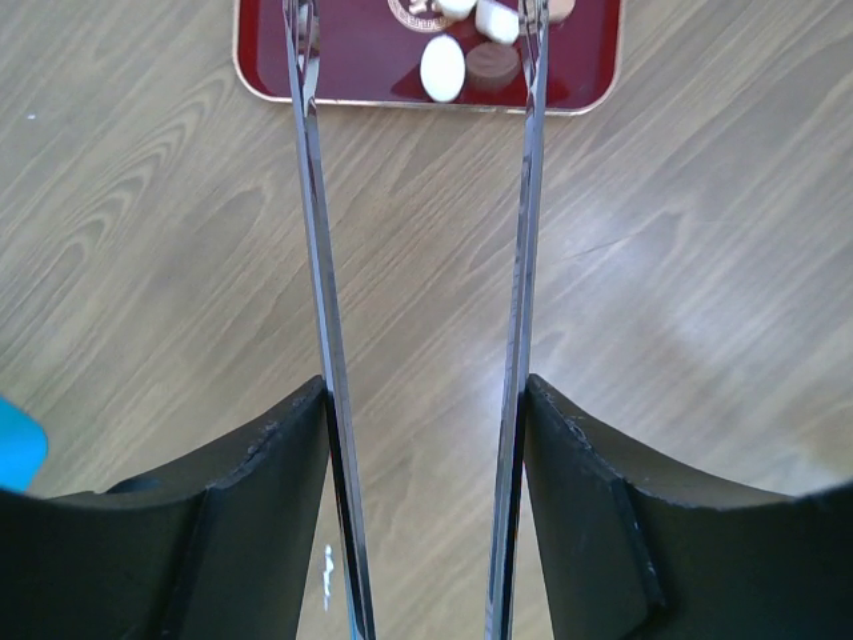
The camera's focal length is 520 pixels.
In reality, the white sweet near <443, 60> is 0.027 m wide.
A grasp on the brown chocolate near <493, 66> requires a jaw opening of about 0.033 m.
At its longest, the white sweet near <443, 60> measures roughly 0.040 m.
